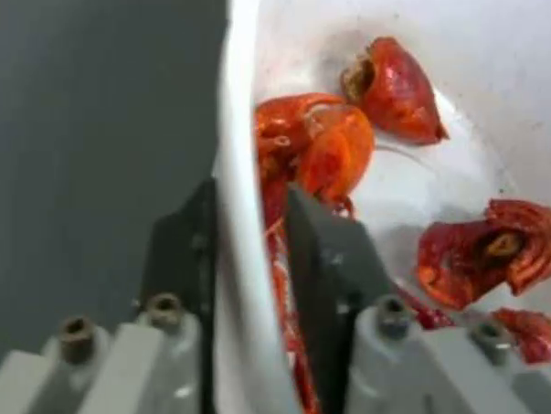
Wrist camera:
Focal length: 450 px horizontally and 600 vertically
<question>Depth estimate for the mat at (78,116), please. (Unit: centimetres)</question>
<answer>17.3 centimetres</answer>
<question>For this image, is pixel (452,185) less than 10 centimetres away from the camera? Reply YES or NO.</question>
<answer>NO</answer>
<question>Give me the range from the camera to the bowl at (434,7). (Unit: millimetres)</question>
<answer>211 millimetres</answer>
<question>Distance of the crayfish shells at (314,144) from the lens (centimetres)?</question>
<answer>17.6 centimetres</answer>
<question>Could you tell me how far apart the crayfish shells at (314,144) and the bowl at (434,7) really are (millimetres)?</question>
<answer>82 millimetres</answer>
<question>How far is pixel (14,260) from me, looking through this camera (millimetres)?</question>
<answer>147 millimetres</answer>
